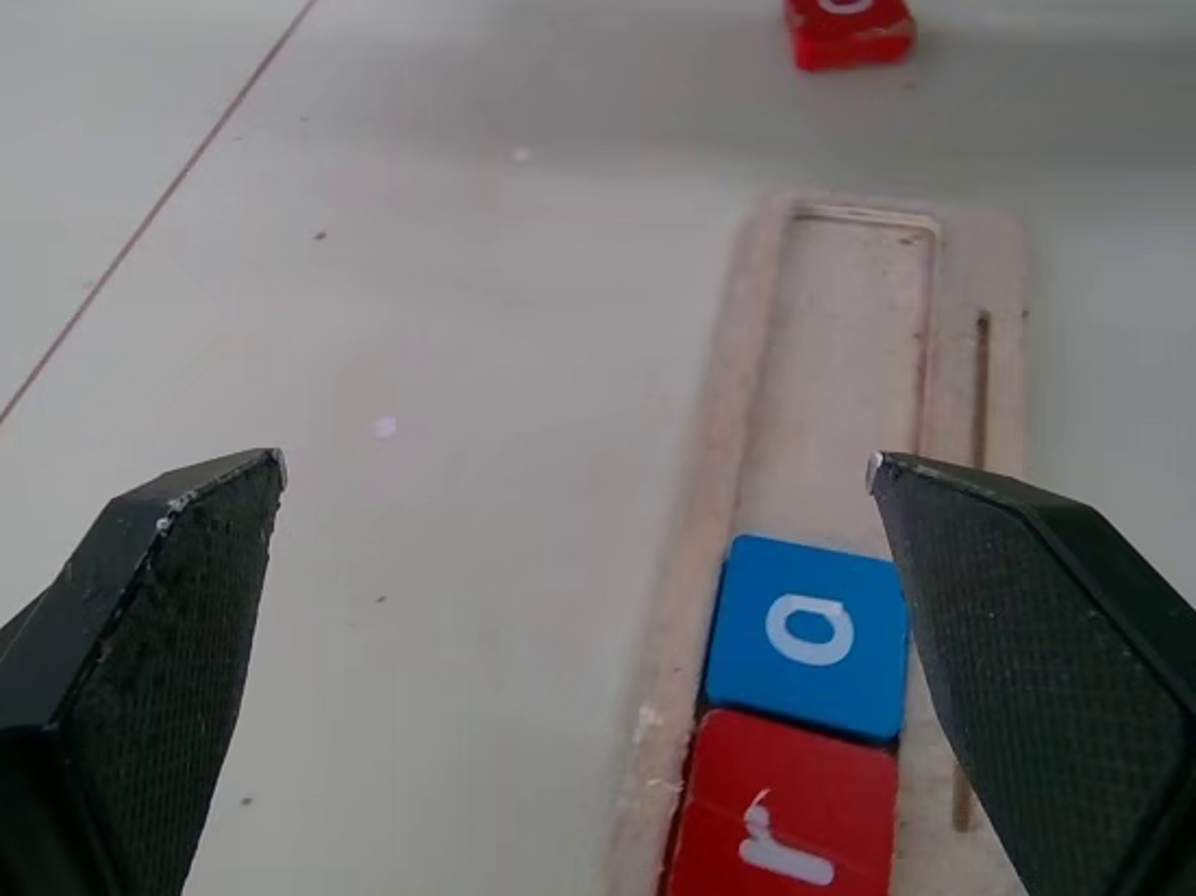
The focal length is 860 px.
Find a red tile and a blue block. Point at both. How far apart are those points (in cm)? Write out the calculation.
Red tile: pixel (788, 818), depth ≈ 13.2 cm
Blue block: pixel (807, 649), depth ≈ 14.5 cm
Gap across the image ≈ 2.4 cm
Depth gap = 14.5 - 13.2 = 1.3 cm
Straight-line distance = √(gap across the image² + depth gap²) = √(2.4² + 1.3²) = 2.7 cm
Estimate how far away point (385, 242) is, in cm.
22.6
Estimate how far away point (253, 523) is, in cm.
9.5
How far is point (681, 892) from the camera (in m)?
0.129
